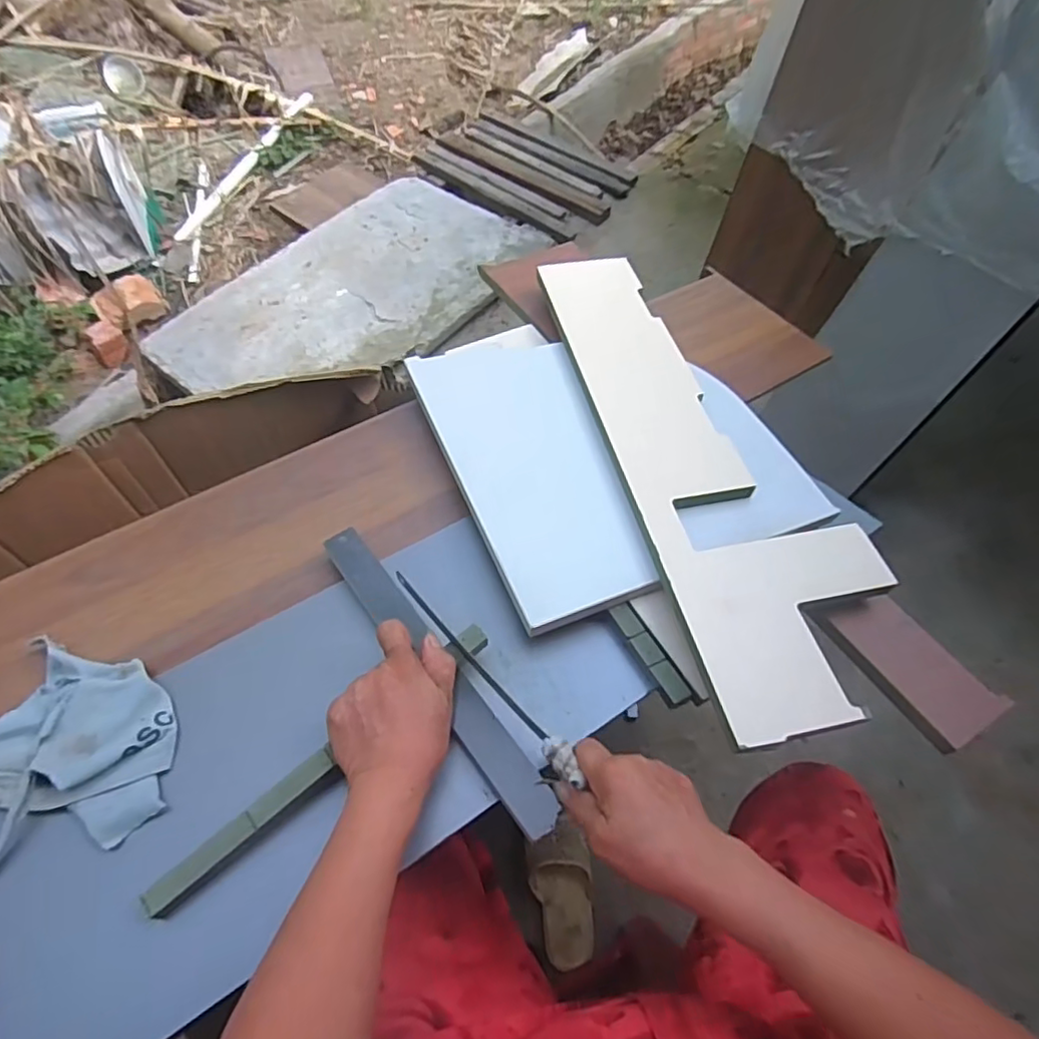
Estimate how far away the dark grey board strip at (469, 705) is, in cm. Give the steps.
Opposite edges: (338, 534), (551, 830)
True size ≈ 29.8 cm
Apparent size = √((551 − 338)² + (830 − 534)²) = 365 px
Focal length ≈ 610 px
Depth = focal length × true size / apparent size = 610 × 29.8 / 365 = 49.8 cm
